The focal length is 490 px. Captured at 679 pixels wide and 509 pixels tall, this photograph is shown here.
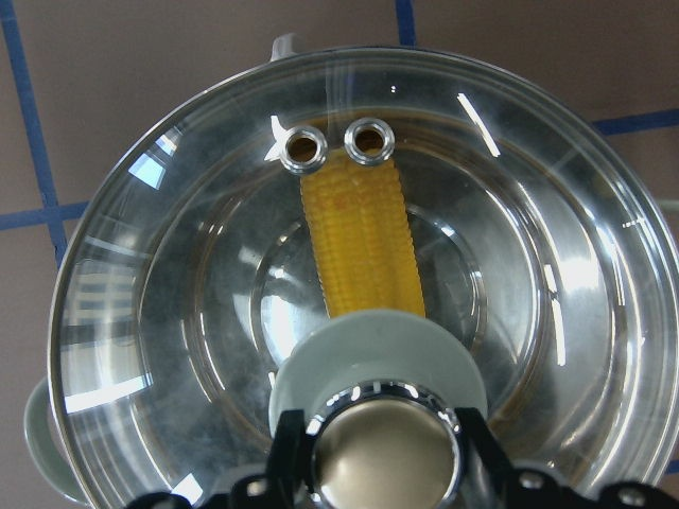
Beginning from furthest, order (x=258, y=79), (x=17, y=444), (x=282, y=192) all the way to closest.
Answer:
(x=17, y=444) > (x=282, y=192) > (x=258, y=79)

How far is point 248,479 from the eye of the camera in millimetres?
111

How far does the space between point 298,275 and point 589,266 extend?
0.15 metres

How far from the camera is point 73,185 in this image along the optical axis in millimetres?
313

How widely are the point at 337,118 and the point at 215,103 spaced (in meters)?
0.05

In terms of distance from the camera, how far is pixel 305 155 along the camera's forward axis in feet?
0.66

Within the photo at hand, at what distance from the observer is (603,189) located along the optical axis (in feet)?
0.62

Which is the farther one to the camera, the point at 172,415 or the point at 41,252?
the point at 41,252

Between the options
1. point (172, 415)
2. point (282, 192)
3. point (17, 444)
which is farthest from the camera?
point (17, 444)

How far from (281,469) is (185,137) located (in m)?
0.12

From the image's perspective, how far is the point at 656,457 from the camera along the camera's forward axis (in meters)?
0.20

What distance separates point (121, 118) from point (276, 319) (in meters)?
0.16

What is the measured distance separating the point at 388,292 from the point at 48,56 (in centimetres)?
25.7

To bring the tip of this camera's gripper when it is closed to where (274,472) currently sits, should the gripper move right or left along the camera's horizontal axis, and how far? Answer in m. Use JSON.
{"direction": "left", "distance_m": 0.028}

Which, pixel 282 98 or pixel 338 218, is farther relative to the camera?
pixel 338 218

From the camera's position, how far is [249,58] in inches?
11.78

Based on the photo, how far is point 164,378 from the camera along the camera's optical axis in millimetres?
213

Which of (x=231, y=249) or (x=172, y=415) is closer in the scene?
(x=172, y=415)

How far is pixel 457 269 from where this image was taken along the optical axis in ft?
0.92

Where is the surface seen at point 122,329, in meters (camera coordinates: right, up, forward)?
(-0.094, -0.033, 0.206)

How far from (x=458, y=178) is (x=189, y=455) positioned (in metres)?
0.18

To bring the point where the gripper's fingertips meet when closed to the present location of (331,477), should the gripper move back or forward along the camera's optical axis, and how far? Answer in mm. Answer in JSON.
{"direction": "back", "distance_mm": 27}

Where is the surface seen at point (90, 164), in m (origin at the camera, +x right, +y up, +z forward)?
(-0.162, 0.055, 0.311)

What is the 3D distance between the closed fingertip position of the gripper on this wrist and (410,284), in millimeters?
84

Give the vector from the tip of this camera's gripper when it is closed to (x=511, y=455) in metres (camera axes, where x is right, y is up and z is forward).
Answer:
(0.071, -0.041, 0.082)

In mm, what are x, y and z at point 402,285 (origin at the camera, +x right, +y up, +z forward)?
(26, -16, 225)

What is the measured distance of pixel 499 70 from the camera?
6.81 inches
